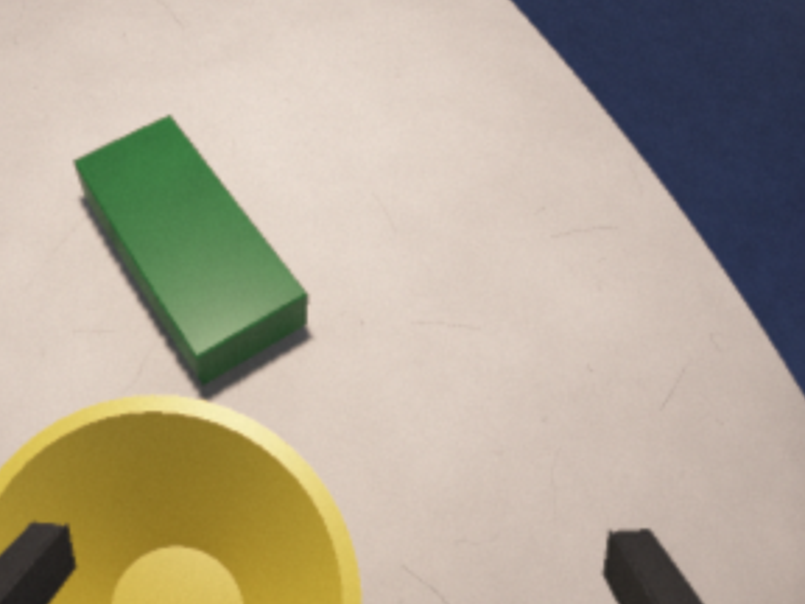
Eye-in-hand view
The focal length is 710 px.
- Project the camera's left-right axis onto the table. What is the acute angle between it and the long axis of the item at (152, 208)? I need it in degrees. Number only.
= 52
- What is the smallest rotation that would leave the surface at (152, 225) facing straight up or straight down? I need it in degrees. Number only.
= 0
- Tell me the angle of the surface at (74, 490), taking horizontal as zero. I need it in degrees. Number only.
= 60
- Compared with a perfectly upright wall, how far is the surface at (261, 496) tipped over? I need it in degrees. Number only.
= 30
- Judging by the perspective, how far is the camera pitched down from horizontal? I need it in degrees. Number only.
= 58
